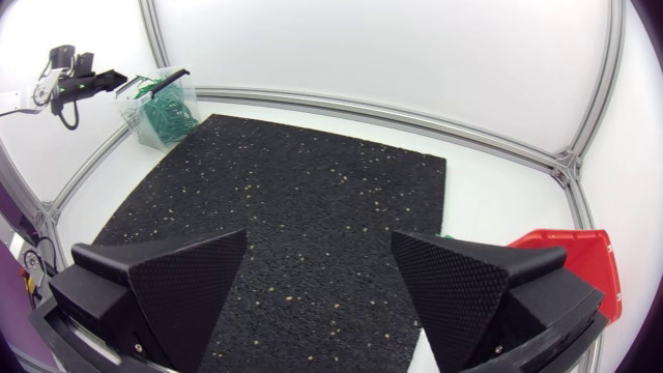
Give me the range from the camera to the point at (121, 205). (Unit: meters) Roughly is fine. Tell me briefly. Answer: The point at (121, 205) is at a depth of 0.38 meters.
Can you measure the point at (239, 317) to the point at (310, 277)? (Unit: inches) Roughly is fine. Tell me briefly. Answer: The Euclidean distance from the point at (239, 317) to the point at (310, 277) measures 4 inches.
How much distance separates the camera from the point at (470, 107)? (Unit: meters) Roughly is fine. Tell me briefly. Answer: The distance between the lens and the point at (470, 107) is 0.44 meters.
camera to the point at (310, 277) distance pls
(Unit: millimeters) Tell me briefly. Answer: The point at (310, 277) sits 280 millimeters from the camera.
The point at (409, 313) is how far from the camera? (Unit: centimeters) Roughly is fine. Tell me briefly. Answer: The depth of the point at (409, 313) is 23 centimeters.
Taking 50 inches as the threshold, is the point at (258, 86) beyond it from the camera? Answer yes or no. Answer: no
